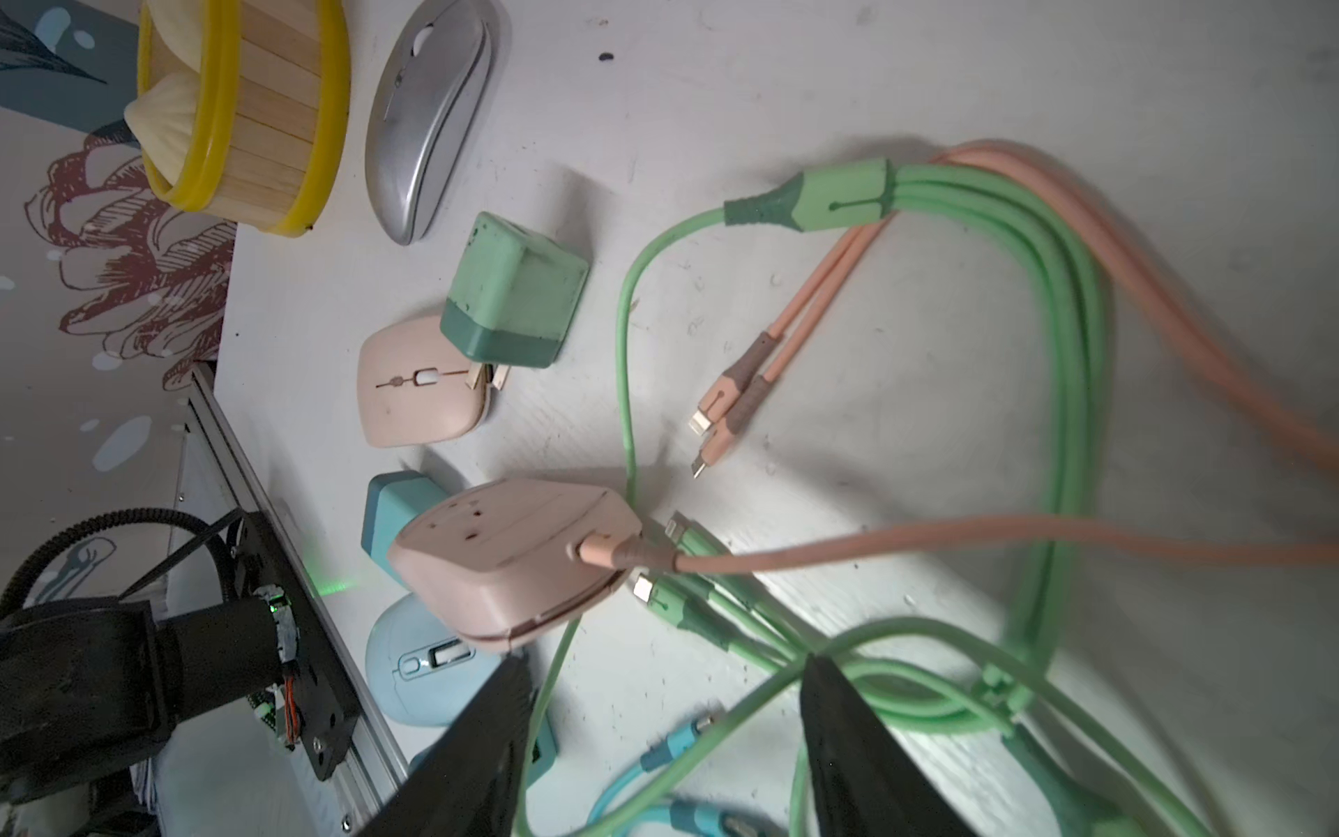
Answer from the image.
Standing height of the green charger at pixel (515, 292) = 0.041 metres
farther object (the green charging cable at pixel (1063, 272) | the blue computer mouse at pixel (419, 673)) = the blue computer mouse
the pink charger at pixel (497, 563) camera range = 0.132 metres
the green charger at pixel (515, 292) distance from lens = 0.165 metres
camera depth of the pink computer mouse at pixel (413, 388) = 0.220 metres
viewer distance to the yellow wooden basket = 0.278 metres
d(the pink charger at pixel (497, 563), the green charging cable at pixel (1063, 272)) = 0.157 metres
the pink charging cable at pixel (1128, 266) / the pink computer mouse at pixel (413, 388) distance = 0.249 metres
